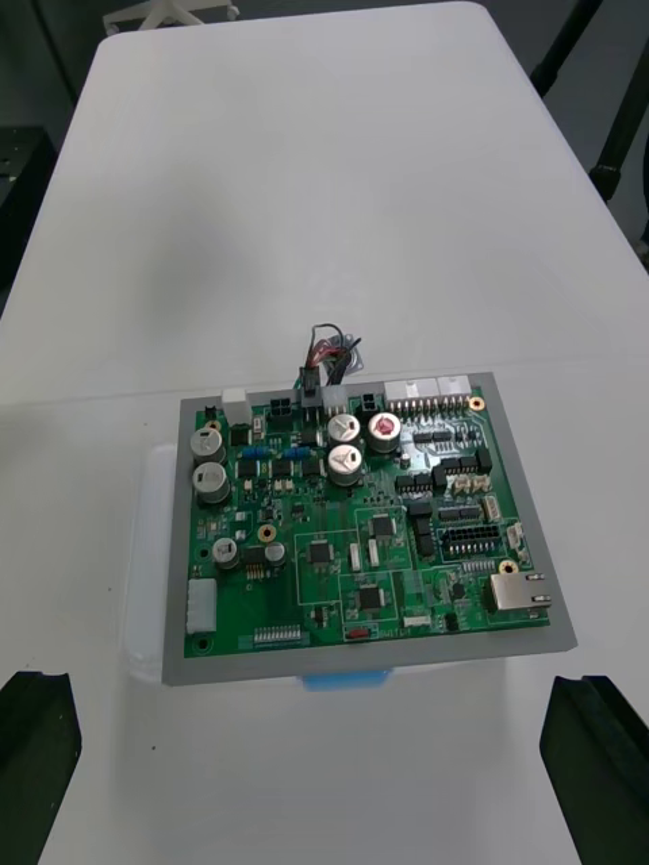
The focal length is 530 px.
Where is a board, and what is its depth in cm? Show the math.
Position in the image: (365, 560)
Endpoints: (189, 532), (516, 507)
Apparent size = sqrt((516 - 189)**2 + (532 - 507)**2) = 328 px
Physical size ~ 17.1 cm
Distance = focal length * physical size / apparent size = 530 * 17.1 / 328 = 27.6 cm
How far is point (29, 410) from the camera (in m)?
0.508
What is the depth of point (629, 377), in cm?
49.0
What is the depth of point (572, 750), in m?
0.089
